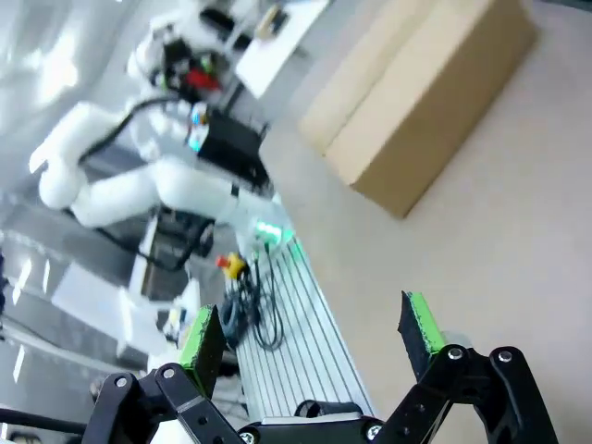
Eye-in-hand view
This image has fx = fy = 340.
Measured from the camera, point (205, 247) is 3.5 m away.
Point (121, 43) lies at roughly 4.4 m from the camera.
The distance from the camera to point (415, 109) is 0.4 m.
Relative to the camera, point (478, 32) sits at a depth of 0.3 m.
